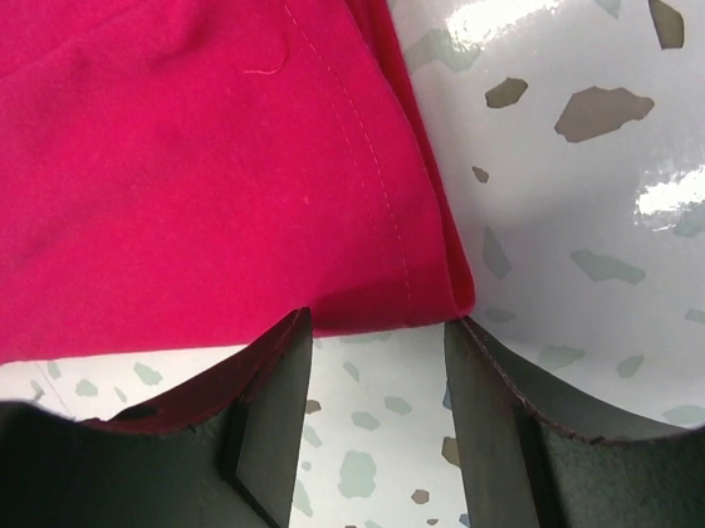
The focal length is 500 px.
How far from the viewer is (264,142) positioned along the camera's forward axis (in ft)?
0.478

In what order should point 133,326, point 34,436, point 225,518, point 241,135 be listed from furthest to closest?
point 133,326 > point 241,135 > point 225,518 > point 34,436

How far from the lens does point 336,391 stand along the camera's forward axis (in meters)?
0.180

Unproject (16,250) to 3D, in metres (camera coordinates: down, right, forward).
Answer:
(-0.005, -0.137, 0.208)

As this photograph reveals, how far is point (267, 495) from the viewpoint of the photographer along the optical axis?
0.309ft

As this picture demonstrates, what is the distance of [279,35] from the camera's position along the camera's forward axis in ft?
0.421

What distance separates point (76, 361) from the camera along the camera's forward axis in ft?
0.775

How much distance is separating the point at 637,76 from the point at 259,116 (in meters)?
0.097

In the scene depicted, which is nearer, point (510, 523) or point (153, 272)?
point (510, 523)

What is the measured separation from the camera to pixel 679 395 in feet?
0.427

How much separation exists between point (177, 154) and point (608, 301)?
135 mm

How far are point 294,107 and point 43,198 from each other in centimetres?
11.2

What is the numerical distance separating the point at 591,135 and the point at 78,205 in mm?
171

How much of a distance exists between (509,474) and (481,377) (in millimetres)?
22

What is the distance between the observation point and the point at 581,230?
0.125 m

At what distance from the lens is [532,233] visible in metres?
0.130

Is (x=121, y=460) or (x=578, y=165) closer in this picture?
(x=121, y=460)

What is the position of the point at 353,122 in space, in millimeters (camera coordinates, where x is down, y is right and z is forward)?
(-38, 0, 132)

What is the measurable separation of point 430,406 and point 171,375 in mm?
113

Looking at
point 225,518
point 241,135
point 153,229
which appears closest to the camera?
point 225,518

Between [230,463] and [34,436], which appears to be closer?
[34,436]

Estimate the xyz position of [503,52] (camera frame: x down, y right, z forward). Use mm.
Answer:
(-51, 36, 116)

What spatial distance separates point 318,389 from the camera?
183 millimetres
